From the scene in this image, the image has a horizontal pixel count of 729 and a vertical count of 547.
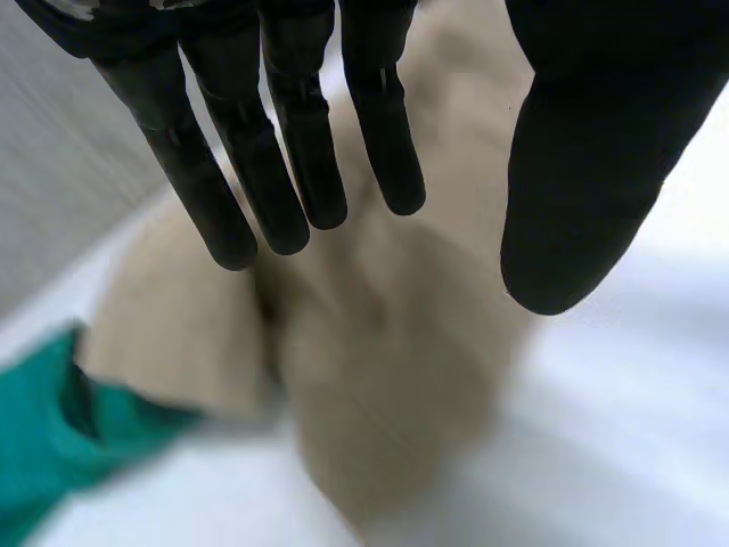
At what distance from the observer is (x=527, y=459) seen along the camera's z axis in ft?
0.750

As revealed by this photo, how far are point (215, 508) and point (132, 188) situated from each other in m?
0.598

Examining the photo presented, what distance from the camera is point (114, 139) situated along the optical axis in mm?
694

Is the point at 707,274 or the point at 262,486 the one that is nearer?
the point at 707,274

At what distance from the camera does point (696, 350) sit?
0.744 ft

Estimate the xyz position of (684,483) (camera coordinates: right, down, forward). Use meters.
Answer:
(0.141, 0.092, 0.197)

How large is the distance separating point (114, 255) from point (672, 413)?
63.2 cm

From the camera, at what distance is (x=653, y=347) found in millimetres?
236

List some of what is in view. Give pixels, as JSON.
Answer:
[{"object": "tan cloth", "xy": [387, 389]}]

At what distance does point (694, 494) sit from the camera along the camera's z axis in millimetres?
194

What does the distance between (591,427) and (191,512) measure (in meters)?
0.249

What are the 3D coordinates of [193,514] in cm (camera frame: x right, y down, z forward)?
(-11.3, 15.5, 28.9)

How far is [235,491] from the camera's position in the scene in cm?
29.0

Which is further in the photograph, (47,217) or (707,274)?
(47,217)

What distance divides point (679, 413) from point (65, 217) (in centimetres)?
77.4

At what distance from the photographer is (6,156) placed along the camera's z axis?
613mm

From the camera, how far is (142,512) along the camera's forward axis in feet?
0.990

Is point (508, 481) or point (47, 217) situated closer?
point (508, 481)
